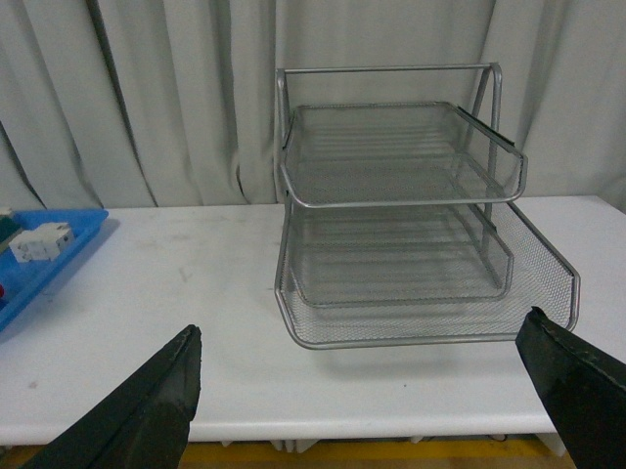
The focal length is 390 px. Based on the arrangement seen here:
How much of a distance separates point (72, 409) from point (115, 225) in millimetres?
378

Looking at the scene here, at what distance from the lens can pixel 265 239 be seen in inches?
25.11

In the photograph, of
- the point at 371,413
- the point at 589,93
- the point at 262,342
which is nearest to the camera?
the point at 371,413

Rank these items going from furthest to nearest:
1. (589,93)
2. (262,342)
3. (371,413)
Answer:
(589,93) > (262,342) > (371,413)

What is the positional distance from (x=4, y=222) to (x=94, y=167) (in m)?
0.165

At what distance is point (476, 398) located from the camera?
380 mm

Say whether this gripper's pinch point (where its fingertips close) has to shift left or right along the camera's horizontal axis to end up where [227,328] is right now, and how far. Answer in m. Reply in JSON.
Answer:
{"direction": "left", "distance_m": 0.112}

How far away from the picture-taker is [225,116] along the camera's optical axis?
2.115ft

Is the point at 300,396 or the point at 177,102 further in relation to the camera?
the point at 177,102

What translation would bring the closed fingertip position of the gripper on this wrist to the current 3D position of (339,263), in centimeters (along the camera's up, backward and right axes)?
(-1.3, -46.9, 3.1)

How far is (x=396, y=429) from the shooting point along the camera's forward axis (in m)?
0.360

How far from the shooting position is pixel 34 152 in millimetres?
674

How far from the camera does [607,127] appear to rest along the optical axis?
654 mm

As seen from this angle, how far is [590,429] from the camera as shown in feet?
0.255

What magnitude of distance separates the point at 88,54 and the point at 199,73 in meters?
0.166

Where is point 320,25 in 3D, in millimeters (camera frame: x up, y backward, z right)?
(321, -581, 10)

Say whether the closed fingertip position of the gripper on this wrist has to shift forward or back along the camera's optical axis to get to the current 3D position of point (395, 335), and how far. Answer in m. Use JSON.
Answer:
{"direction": "forward", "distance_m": 0.207}

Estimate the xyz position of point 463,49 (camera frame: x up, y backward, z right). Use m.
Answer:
(0.300, -0.609, 0.236)

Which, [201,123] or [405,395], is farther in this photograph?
[201,123]

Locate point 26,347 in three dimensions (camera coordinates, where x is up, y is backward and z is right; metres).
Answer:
(-0.127, -0.452, -0.336)

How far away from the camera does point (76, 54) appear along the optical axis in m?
0.575

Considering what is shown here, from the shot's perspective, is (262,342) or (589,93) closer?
(262,342)

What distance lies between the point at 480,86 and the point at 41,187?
0.782 m

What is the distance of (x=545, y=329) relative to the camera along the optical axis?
0.089 meters

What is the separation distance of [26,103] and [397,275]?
2.122ft

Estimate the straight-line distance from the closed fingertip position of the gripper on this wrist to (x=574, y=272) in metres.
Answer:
0.295

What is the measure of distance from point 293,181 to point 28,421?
352mm
